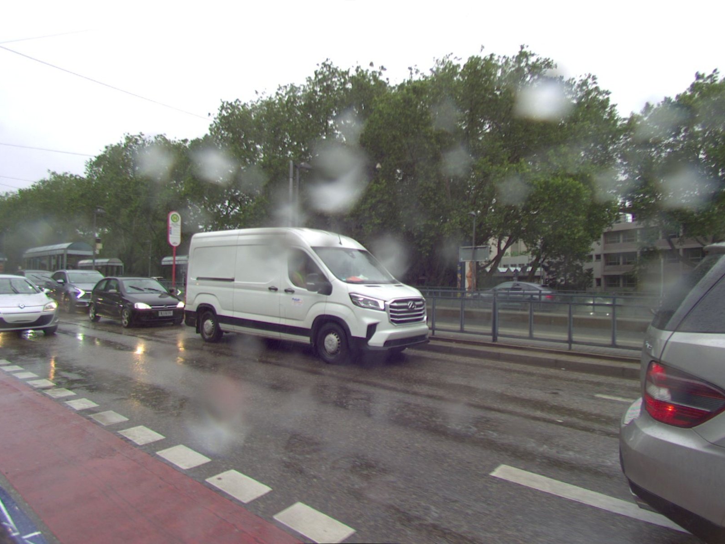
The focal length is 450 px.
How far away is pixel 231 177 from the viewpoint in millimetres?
45716

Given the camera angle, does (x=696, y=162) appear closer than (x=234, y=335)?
No

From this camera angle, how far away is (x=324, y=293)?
25.6ft

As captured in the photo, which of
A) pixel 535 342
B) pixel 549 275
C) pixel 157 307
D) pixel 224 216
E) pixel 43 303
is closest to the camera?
pixel 535 342

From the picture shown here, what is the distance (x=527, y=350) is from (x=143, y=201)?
53.9 meters

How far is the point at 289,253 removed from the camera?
27.8ft

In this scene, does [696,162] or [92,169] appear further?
[92,169]

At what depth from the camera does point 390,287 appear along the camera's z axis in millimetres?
7789

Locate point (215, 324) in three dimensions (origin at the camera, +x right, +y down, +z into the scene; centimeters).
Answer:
(-317, 110, 964)

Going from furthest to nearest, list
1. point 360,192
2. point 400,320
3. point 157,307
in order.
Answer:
1. point 360,192
2. point 157,307
3. point 400,320

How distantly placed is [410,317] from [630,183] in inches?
1736

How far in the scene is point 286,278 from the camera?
8.31 metres

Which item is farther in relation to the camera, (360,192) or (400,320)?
(360,192)

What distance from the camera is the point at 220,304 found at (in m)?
9.56

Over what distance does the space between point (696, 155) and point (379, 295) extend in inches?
1896

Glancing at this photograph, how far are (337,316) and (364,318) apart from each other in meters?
0.48

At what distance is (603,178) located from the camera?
33402mm

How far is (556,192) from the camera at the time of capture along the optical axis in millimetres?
30719

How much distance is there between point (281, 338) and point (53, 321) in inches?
251

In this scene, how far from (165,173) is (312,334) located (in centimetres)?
5197

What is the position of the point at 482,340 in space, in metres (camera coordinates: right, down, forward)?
(2.40, 1.33, 9.08)

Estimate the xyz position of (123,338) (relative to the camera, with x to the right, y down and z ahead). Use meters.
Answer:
(-5.45, 1.49, 10.20)

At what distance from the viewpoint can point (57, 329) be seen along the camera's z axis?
10475 millimetres
